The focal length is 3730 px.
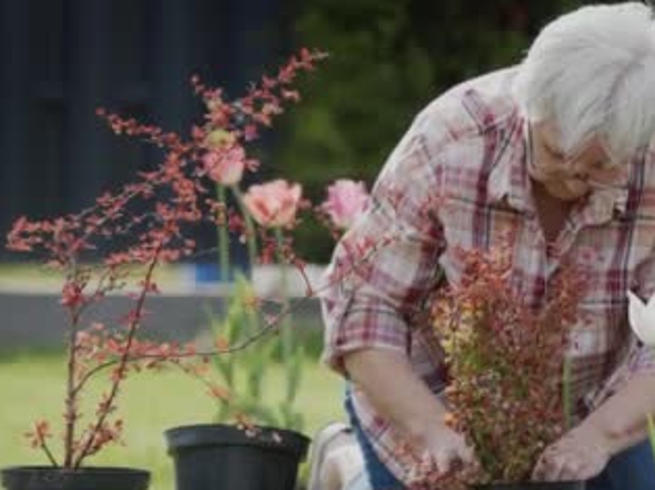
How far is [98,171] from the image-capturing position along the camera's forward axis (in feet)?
59.3

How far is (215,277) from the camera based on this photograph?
1821 cm

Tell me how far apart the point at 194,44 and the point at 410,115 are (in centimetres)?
331

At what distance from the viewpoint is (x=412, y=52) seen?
15284 millimetres

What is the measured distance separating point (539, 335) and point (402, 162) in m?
0.69

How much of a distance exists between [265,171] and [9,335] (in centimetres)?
141

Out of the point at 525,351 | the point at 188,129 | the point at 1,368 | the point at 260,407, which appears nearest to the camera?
the point at 525,351

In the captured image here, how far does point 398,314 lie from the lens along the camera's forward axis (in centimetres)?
698

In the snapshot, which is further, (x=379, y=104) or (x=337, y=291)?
(x=379, y=104)

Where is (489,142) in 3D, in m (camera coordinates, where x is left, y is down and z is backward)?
(-0.30, -0.19, -6.91)

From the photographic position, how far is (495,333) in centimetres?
632

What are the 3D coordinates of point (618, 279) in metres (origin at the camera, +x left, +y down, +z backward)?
(-0.55, 0.06, -7.02)

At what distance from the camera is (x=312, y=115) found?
1519cm

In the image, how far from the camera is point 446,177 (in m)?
6.87

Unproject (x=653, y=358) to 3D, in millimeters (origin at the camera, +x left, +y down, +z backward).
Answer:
(-598, 208, -6825)

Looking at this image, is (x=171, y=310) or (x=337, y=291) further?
(x=171, y=310)

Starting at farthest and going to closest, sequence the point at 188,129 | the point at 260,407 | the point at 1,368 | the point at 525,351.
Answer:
the point at 188,129 > the point at 1,368 > the point at 260,407 > the point at 525,351

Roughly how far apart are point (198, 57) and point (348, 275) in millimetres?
11299

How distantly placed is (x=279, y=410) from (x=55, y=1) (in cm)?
947

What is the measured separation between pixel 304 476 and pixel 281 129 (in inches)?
303

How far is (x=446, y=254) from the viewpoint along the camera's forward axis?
6907mm

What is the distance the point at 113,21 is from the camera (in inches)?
716
